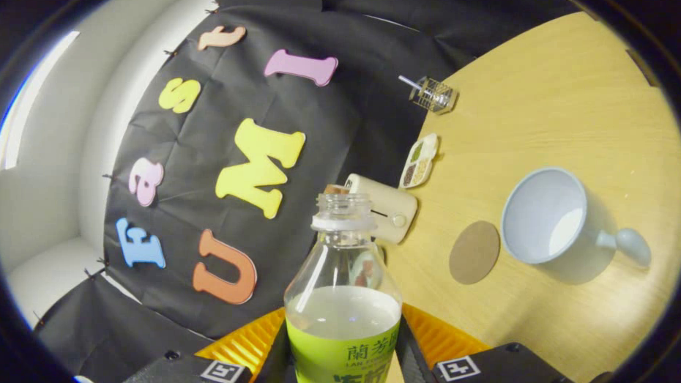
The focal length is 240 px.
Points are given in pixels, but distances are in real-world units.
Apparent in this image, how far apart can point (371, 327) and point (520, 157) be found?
0.33 m

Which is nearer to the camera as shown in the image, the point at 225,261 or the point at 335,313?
the point at 335,313

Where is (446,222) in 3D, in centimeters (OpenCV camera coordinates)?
(19.7, 6.4, 40.6)

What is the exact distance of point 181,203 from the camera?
804mm

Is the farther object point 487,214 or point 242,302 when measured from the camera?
point 242,302

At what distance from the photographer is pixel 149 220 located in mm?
800

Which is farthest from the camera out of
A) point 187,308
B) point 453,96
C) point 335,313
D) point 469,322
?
point 187,308

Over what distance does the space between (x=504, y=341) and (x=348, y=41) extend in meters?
1.11

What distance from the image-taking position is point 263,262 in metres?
0.79

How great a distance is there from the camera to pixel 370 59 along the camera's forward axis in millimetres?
788

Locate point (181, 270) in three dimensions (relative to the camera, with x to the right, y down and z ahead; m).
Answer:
(-0.695, 0.373, 0.793)

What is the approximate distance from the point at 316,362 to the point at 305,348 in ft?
0.03

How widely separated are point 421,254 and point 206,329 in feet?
3.27

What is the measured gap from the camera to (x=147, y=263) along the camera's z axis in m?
0.79

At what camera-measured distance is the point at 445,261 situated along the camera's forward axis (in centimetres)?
34.0

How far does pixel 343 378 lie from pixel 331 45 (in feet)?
3.52

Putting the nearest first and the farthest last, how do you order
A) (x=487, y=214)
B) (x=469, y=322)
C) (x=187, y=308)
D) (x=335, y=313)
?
(x=335, y=313), (x=469, y=322), (x=487, y=214), (x=187, y=308)

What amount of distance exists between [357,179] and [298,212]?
35.8 cm

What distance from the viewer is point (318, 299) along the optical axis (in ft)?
0.32

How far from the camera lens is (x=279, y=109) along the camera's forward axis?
2.628ft

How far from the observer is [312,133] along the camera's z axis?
792 millimetres

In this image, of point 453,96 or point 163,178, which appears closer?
point 453,96

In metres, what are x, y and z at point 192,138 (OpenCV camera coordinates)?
(-0.595, -0.258, 0.799)
